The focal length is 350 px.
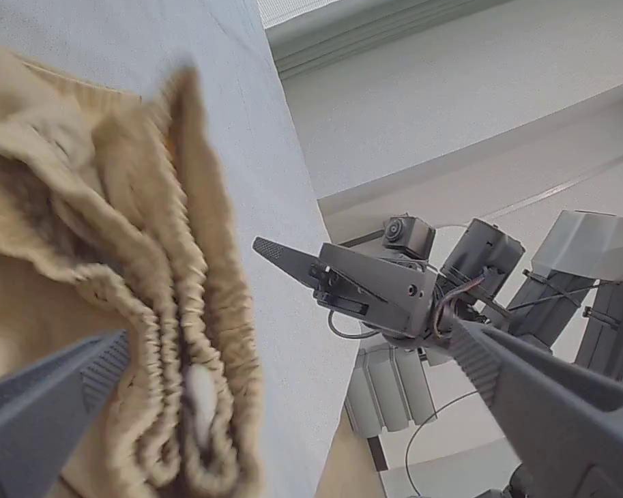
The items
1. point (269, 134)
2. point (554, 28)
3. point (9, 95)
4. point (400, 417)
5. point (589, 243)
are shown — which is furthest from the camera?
point (400, 417)

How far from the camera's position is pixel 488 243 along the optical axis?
29.4cm

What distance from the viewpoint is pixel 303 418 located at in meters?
0.46

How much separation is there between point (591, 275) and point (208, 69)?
518 millimetres

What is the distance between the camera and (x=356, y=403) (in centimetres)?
238.1

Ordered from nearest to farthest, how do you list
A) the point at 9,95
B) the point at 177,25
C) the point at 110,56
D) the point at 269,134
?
the point at 9,95
the point at 110,56
the point at 177,25
the point at 269,134

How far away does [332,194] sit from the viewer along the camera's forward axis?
1957mm

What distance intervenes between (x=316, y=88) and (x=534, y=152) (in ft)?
5.77

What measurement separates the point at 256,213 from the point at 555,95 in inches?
82.28

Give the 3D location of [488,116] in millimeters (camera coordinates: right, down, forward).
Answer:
(1016, -692, 1777)

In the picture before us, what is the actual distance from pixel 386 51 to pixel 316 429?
1.96 meters

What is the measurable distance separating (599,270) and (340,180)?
5.626 feet

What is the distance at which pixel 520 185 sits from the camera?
2415 mm

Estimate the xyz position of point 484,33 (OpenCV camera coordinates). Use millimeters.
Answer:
(1064, -1212, 1712)

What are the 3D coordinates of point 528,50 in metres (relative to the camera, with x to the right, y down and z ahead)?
(1.326, -1.090, 1.681)

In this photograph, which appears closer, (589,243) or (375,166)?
(589,243)

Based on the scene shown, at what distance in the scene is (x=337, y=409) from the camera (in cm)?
63.7

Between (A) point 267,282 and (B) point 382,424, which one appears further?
(B) point 382,424

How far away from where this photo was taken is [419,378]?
7.700 ft

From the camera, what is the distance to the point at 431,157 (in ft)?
6.09

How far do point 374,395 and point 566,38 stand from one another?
257.3 cm

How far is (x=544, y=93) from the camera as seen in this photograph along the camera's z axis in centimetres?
170.6

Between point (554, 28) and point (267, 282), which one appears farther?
point (554, 28)
